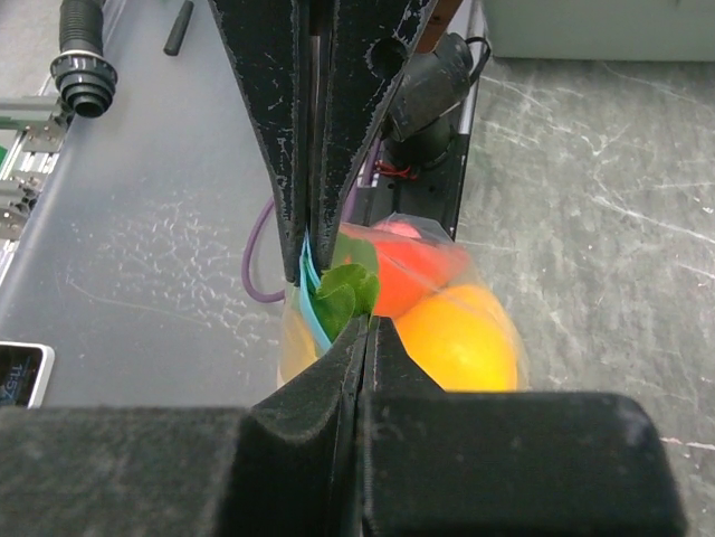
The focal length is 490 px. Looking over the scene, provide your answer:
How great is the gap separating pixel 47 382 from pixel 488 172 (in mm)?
489

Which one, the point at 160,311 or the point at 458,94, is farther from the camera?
the point at 160,311

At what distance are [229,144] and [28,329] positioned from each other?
0.294m

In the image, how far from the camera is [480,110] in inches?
18.96

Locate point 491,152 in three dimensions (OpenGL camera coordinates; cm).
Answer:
(13.0, 11.3, -46.3)

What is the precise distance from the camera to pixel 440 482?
30 mm

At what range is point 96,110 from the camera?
1.960 feet

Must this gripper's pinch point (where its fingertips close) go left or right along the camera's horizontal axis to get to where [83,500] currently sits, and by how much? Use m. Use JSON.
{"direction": "left", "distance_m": 0.022}

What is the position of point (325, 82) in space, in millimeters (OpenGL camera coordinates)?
(-7, 41, -107)

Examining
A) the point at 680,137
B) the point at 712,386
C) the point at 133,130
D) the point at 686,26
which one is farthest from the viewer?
the point at 133,130

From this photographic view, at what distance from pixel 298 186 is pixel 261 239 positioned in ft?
1.248

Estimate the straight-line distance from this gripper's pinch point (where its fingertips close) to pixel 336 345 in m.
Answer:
0.035

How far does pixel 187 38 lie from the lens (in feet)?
2.070

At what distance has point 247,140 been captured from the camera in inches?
21.56

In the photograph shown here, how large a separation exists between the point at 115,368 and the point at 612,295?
470mm

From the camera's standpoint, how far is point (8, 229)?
23.96 inches

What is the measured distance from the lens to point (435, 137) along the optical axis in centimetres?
42.7

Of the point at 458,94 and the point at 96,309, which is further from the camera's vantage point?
the point at 96,309

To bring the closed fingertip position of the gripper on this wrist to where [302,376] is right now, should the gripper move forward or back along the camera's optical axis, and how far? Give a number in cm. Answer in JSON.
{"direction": "back", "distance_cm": 5.3}

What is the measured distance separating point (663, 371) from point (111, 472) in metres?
0.418

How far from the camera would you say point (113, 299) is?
1.723 ft

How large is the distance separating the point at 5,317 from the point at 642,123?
0.694m

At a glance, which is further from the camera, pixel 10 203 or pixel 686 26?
pixel 10 203

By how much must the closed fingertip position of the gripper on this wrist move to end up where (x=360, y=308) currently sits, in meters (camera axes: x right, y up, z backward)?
(-0.004, 0.006, -0.003)

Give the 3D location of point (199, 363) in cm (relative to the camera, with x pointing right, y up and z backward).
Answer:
(-14.9, -9.0, -47.2)

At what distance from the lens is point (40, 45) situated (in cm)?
72.3

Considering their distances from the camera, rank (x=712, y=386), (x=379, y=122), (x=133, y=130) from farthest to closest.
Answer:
(x=133, y=130), (x=712, y=386), (x=379, y=122)
